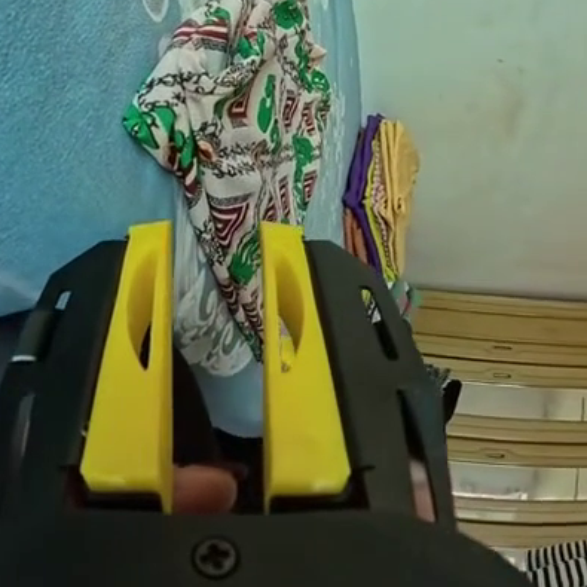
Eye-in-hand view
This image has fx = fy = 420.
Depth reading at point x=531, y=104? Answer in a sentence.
Point x=531, y=104 sits about 111.7 cm away.
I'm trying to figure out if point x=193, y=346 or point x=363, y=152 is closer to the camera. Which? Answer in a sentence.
I'd say point x=193, y=346.
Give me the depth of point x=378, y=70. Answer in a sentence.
It's about 111.5 cm away.
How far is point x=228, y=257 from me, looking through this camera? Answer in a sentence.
Point x=228, y=257 sits about 25.7 cm away.
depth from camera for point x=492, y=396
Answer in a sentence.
The depth is 193.5 cm.
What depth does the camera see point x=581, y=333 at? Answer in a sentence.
That's 192.9 cm.
